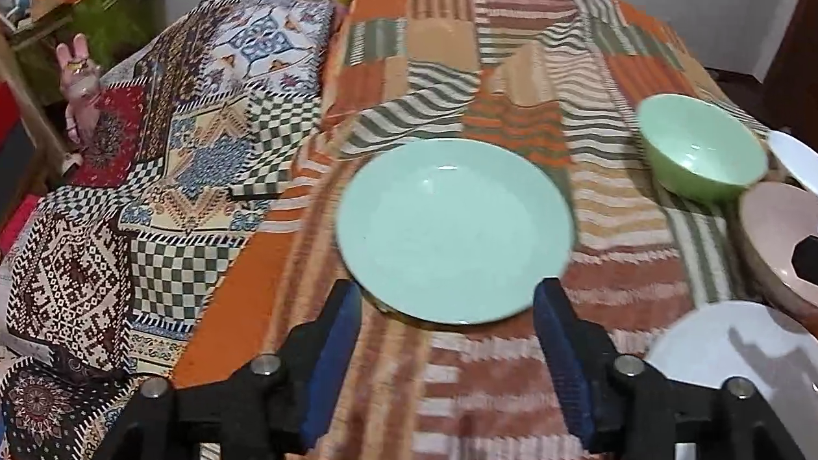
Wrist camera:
(1) If you stood opposite the camera facing the lens, which side is the patterned bed cover at (124, 182) on, right or left?
A) right
B) left
Solution: A
(2) Which side should I shove the pink bowl at (786, 250) from, left or right, so it slides out of the frame across the more distant side edge?
A) left
B) right
Solution: B
(3) Should a person facing the camera turn right to look at the patterned bed cover at (124, 182)?
A) no
B) yes
Solution: B
